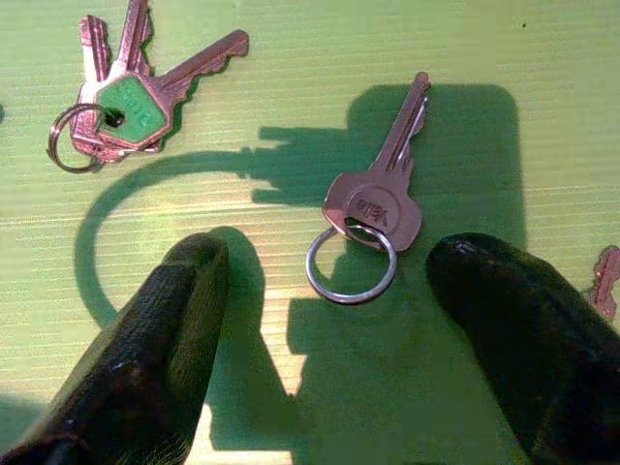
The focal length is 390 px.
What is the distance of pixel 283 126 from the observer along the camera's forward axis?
0.111 metres

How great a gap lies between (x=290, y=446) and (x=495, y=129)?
0.101 metres

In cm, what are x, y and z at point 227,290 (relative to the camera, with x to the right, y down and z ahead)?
(-2.2, 1.6, 10.4)

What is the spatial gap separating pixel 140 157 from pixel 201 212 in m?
0.023

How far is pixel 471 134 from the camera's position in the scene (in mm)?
110

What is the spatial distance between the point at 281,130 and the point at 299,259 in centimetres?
3.7

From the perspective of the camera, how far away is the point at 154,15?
4.46 inches

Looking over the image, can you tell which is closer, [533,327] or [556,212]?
[533,327]

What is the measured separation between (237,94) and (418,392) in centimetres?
9.4

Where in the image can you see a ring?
[353,299]

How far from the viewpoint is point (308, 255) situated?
105 millimetres

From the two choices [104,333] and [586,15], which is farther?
[586,15]

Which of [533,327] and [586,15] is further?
[586,15]

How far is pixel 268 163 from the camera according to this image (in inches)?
4.36

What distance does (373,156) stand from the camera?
4.34 inches

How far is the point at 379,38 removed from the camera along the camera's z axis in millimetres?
114

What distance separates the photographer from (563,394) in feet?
0.199

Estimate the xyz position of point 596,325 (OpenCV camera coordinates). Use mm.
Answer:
(46, 15, 63)
